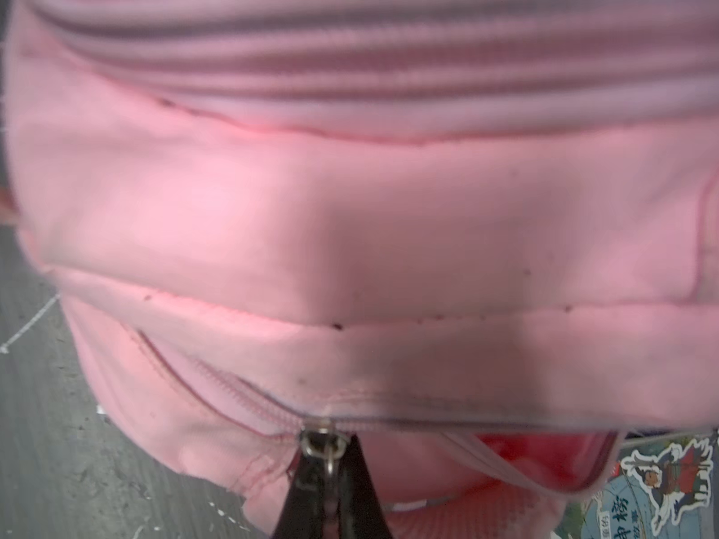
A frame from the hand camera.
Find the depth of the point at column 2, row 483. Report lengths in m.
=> Approx. 0.157 meters
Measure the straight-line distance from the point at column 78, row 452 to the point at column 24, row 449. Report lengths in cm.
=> Approx. 2.9 centimeters
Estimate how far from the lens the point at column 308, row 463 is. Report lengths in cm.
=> Approx. 7.4 centimeters
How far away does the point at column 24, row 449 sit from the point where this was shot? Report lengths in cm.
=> Approx. 16.3 centimeters
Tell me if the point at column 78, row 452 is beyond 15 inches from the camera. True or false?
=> False
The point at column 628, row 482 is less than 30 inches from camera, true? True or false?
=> True
